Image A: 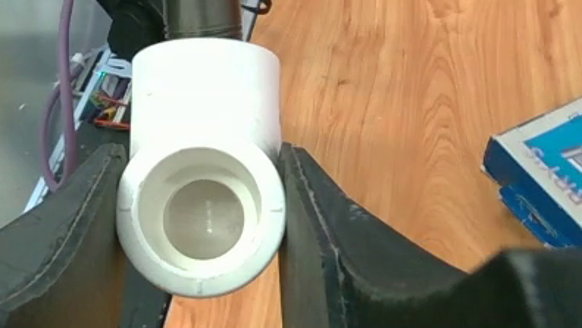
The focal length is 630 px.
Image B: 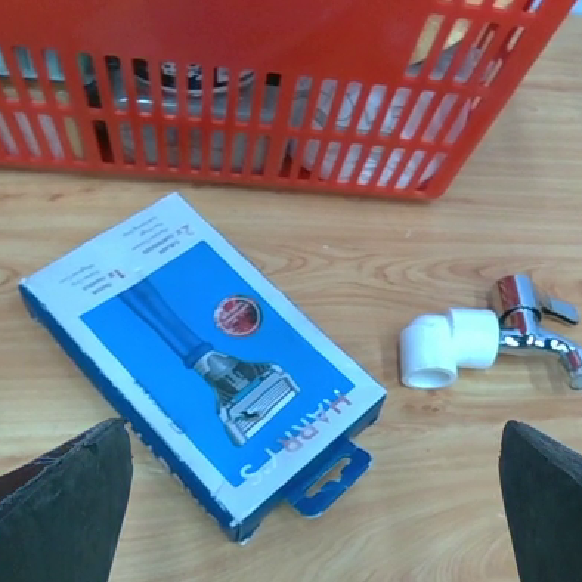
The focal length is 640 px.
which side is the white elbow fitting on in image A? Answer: left
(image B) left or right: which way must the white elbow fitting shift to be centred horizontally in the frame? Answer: left
